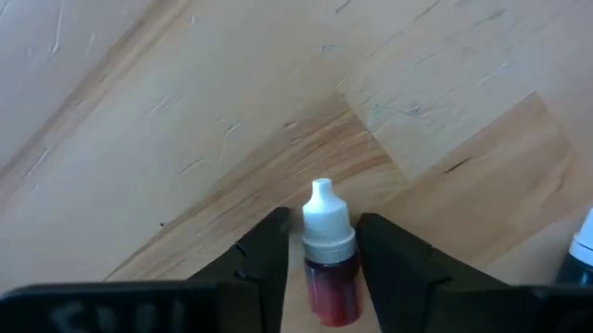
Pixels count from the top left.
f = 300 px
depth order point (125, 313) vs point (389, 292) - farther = point (389, 292)
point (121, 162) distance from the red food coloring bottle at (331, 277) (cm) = 8.3
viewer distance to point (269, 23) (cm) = 9.3
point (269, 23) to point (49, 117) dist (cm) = 8.3
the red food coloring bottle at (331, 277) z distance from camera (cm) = 9.5
